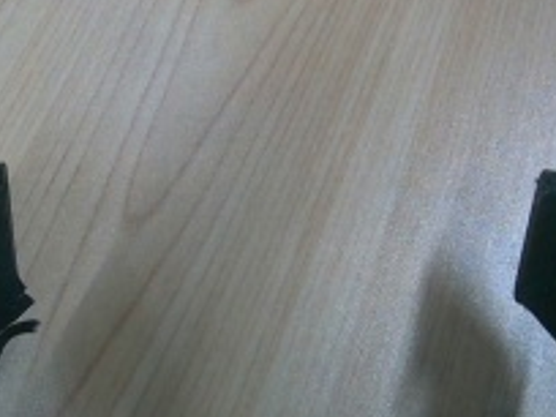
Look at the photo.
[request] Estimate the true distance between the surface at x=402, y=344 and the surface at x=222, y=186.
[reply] around 0.045 m
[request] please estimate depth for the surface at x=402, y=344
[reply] around 0.110 m
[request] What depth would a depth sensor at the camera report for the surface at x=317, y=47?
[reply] around 0.132 m
